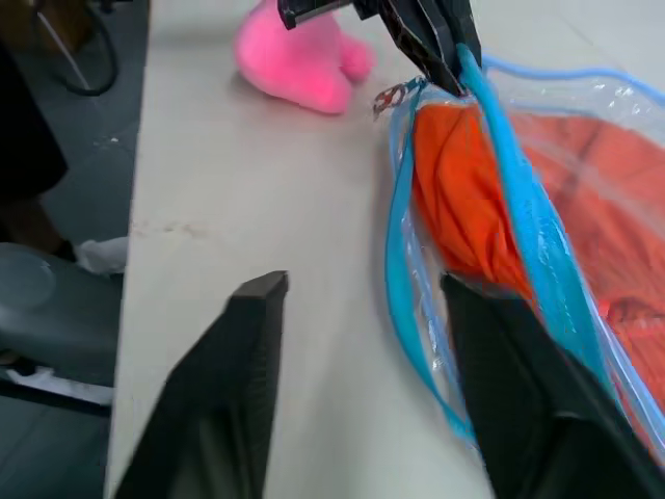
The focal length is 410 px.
Q: Which one is farther, camera-wise: point 422,136 or point 325,61?
A: point 325,61
Q: Which has the larger depth value, point 345,148 or point 224,230?
A: point 345,148
Q: How far from the camera would you say point 258,483 is? I need it in inches. Digits only.
A: 2.8
Q: Camera distance of point 445,83? I need it in inches. Digits only.
A: 7.2
Q: Work out how far point 445,83 is from point 325,61. I need it in inches. Digits only.
A: 4.6
Q: Any idea how far point 422,136 is from point 224,230? I need it in inches. Digits only.
A: 4.9
